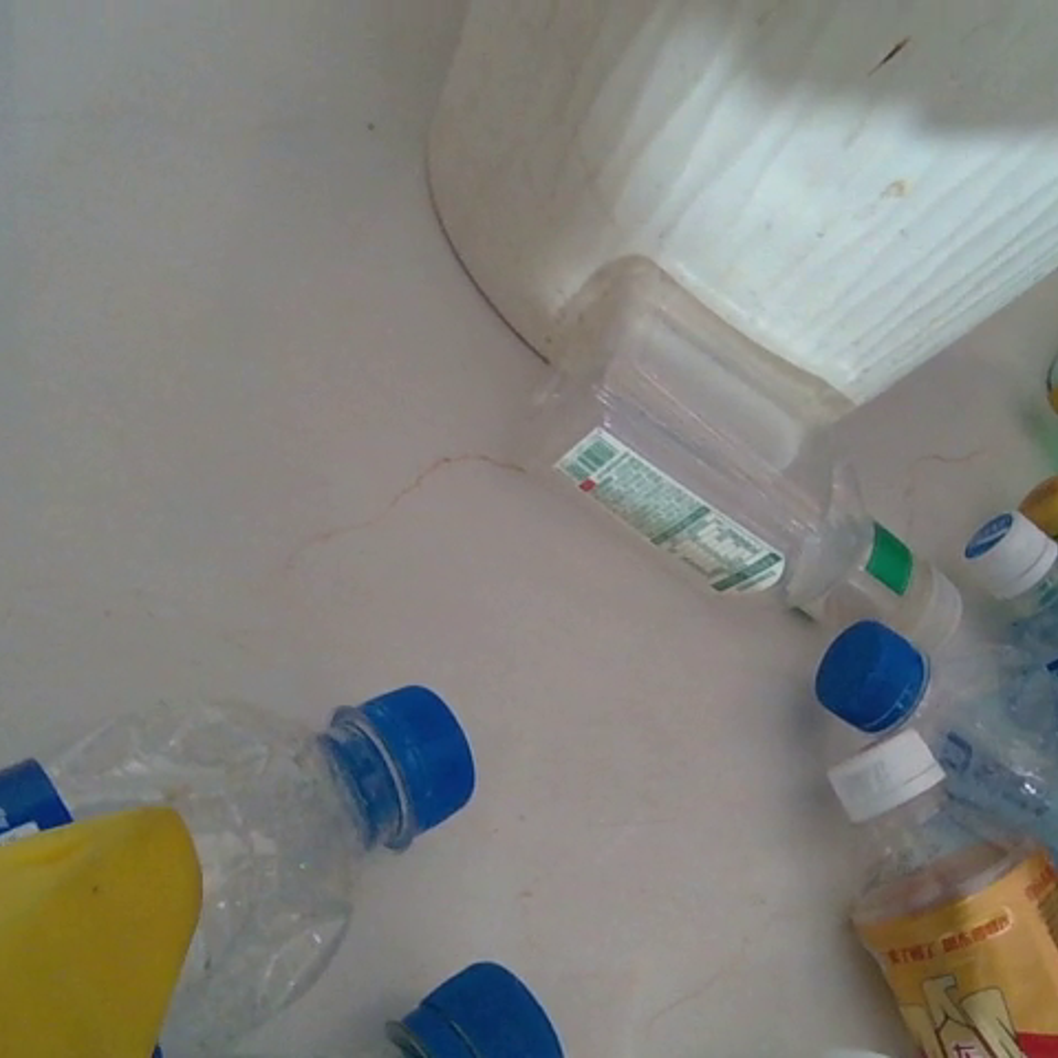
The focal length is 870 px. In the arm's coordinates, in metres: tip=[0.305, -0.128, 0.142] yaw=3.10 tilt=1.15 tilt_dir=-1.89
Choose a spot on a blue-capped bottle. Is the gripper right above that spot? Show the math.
Blue-capped bottle: at (287, 805)
Spot straight below the gripper: (321, 998)
Error right in the picture ≈ -0.024 m
Error up in the picture ≈ 0.023 m
Picture right, in the arm's axes = (cos(yaw), sin(yaw)) = (cos(3.10), sin(3.10)) = (-0.999, 0.042)
Picture up, in the arm's axes = (-sin(yaw), cos(yaw)) = (-0.042, -0.999)
Move = error right × picture right + error up × picture up = -0.024 × (-0.999, 0.042) + 0.023 × (-0.042, -0.999) = (0.023, -0.024) m
Goal = tip + move = (0.305, -0.128) + (0.023, -0.024) = (0.328, -0.152) m
Length of the move = √(0.023² + (-0.024)²) = 0.033 m
Lined up (within 0.02 m)? 0.033 ≥ 0.02, so no
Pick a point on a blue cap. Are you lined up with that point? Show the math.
Blue cap: at (869, 682)
Spot straight below the gripper: (321, 998)
Error right in the picture ≈ 0.139 m
Error up in the picture ≈ 0.090 m
Picture right, in the arm's axes = (cos(yaw), sin(yaw)) = (cos(3.10), sin(3.10)) = (-0.999, 0.042)
Picture up, in the arm's axes = (-sin(yaw), cos(yaw)) = (-0.042, -0.999)
Move = error right × picture right + error up × picture up = 0.139 × (-0.999, 0.042) + 0.090 × (-0.042, -0.999) = (-0.143, -0.084) m
Goal = tip + move = (0.305, -0.128) + (-0.143, -0.084) = (0.162, -0.212) m
Length of the move = √((-0.143)² + (-0.084)²) = 0.166 m
Lined up (within 0.02 m)? 0.166 ≥ 0.02, so no
